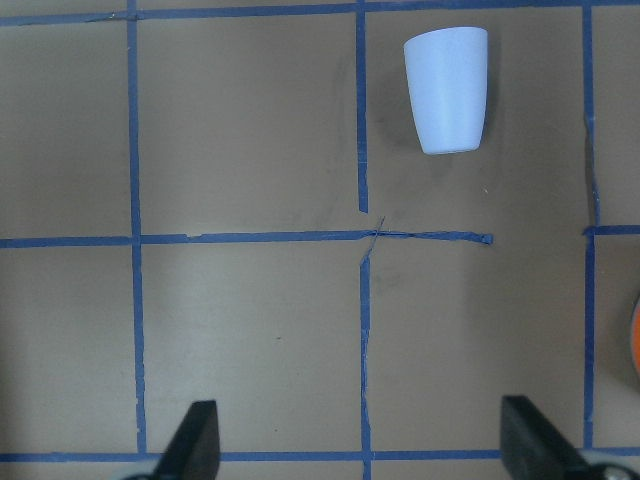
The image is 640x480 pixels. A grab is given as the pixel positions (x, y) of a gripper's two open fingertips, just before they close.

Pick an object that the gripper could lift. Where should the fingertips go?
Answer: [[399, 100], [494, 94]]

